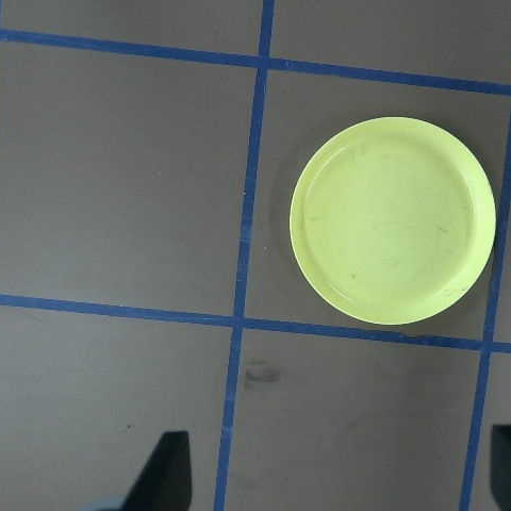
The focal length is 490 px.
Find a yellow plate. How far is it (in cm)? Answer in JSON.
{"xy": [393, 212], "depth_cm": 45.4}
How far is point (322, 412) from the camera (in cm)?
47.1
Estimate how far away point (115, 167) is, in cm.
44.7
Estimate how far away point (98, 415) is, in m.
0.466
